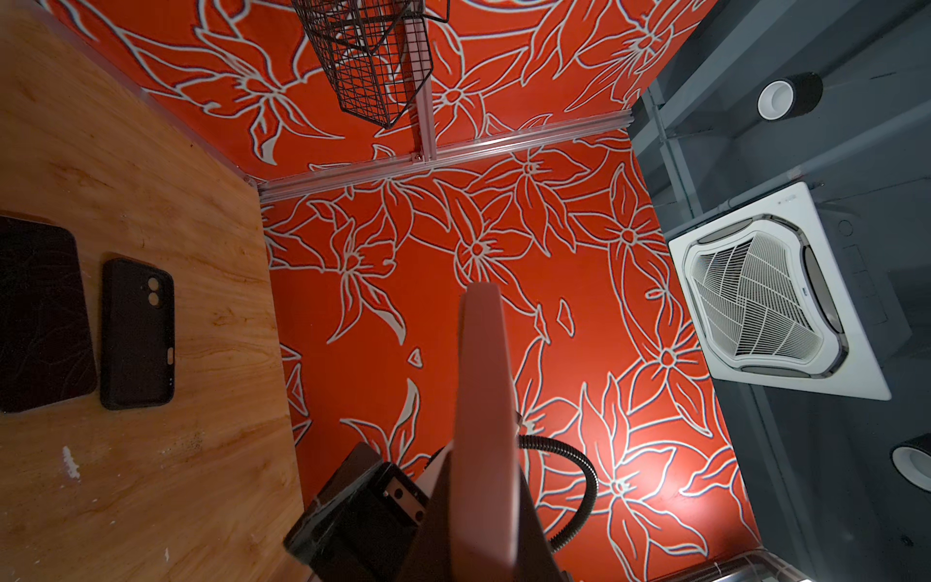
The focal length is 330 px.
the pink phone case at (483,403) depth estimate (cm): 6.8
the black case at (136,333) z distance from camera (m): 0.356
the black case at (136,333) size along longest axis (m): 0.153
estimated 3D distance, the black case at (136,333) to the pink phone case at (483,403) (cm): 47.0
